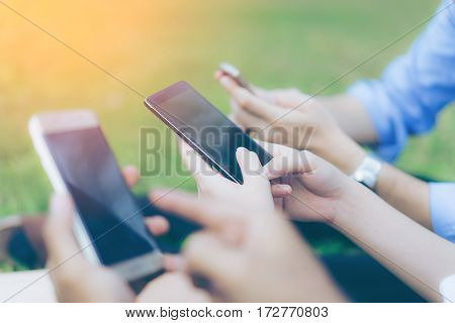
Operator: So how far away from us is the spot at 69,115 in this picture? A rough figure will do.
Robot: Its depth is about 24 inches.
Operator: What's the straight distance from the spot at 69,115 over to the small smartphone @ 95,195? A rough figure will do.
Robot: That's roughly 3 inches.
Operator: Camera-to-small smartphone @ 95,195 range? A rough figure will do.
Robot: It's roughly 22 inches from the lens.
